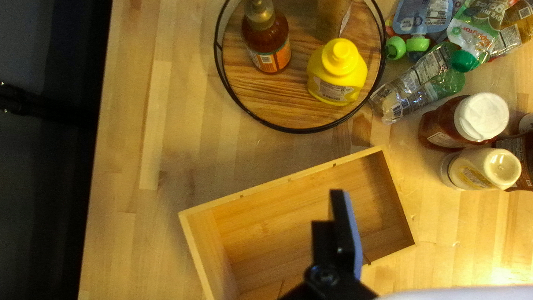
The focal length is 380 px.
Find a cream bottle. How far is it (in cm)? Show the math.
Position in the image: (481, 170)
Edge pixels: (480, 147), (480, 190)
Apparent span = 190 − 147 = 43 px
Real span ≈ 5.3 cm
Distance from the camera = focal length × real span / apparent span = 380 × 5.3 / 43 = 46.8 cm
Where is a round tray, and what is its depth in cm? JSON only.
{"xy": [293, 107], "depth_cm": 55.2}
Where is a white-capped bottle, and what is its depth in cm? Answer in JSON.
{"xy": [481, 116], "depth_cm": 42.2}
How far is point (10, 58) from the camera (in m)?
0.615
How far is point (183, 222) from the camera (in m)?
0.449
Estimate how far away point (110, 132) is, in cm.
58.1
